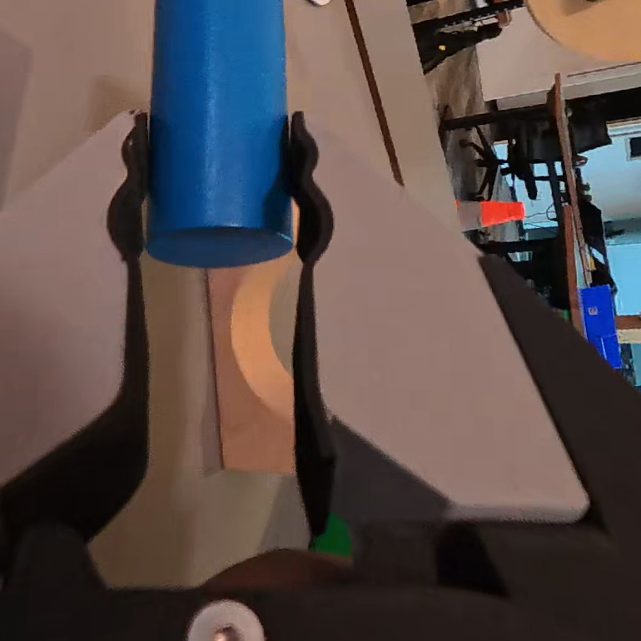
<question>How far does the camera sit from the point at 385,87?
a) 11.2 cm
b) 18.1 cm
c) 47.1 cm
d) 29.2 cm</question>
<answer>c) 47.1 cm</answer>
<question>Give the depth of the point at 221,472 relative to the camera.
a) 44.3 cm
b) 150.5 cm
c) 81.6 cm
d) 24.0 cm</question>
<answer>d) 24.0 cm</answer>
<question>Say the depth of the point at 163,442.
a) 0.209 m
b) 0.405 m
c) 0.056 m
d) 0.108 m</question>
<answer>a) 0.209 m</answer>
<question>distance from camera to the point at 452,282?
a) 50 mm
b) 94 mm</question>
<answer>b) 94 mm</answer>
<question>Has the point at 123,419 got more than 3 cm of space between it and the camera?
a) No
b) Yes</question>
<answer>b) Yes</answer>
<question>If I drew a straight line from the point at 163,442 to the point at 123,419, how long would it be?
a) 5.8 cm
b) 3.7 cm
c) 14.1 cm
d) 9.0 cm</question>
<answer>c) 14.1 cm</answer>
